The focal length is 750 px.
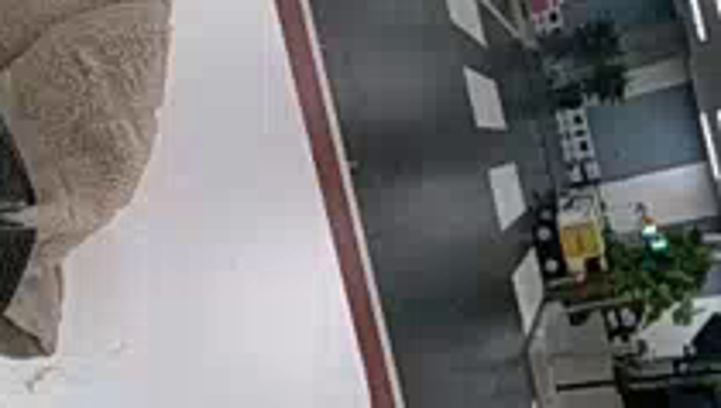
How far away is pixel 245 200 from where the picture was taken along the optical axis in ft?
1.476

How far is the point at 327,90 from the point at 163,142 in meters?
2.866

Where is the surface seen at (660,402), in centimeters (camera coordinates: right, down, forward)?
(465.7, 312.7, 1214.2)

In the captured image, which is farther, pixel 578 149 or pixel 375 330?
pixel 578 149

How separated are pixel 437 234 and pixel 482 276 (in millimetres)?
1097

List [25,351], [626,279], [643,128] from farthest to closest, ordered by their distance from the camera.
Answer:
1. [643,128]
2. [626,279]
3. [25,351]

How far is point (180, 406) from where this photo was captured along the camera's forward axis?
0.348 m

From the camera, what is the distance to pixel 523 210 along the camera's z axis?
8.207 m

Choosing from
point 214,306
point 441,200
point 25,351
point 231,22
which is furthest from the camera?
point 441,200

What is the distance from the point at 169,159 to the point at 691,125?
15020 mm

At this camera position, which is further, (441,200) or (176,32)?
(441,200)

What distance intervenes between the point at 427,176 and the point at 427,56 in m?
1.159

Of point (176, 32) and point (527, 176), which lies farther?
point (527, 176)

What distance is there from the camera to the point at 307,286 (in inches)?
19.69

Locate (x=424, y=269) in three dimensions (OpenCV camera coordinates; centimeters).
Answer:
(32.5, 34.9, 403.4)

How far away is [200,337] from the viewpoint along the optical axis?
0.376 m

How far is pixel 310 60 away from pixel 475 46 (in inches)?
187.62

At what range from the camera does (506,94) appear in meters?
8.922

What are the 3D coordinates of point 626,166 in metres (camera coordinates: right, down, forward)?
(4.875, -0.696, 14.396)

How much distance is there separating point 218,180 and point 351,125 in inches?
119.52

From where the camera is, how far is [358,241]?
10.297 feet

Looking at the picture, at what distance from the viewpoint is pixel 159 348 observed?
343 millimetres

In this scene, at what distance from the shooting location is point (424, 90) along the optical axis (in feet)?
16.382
